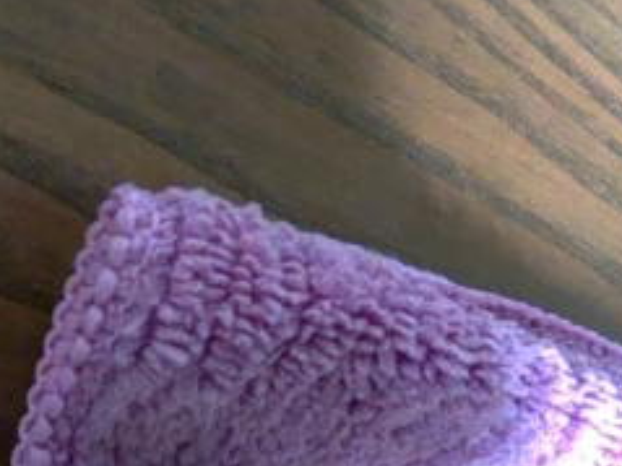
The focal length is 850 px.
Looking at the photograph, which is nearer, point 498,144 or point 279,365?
point 279,365

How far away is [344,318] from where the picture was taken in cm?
9.2

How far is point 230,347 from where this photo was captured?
0.09 metres

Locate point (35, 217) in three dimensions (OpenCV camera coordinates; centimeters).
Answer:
(-2.8, -0.2, 8.2)

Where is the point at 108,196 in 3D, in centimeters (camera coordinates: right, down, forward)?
(-2.1, -0.4, 8.6)

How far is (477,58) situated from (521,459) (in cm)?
5.6

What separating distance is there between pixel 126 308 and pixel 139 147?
0.02 metres

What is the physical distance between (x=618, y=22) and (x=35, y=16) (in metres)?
0.11

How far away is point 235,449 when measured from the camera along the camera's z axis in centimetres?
9.1

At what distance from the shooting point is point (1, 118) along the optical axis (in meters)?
0.08

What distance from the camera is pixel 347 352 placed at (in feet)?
0.30

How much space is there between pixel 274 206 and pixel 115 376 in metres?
0.03

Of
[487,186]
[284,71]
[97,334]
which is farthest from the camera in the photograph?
[487,186]

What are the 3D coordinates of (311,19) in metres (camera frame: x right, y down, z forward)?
(0.000, -0.026, 0.104)

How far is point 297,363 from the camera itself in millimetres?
90

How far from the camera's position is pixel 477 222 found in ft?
0.42

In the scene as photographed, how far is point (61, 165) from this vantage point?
0.08m

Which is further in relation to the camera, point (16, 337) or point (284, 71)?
point (284, 71)

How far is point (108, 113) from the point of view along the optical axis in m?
0.09

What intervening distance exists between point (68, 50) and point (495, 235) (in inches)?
2.93

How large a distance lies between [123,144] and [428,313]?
40 mm

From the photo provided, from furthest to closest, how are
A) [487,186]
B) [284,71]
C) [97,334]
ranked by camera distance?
[487,186] > [284,71] > [97,334]

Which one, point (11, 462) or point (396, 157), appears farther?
point (396, 157)
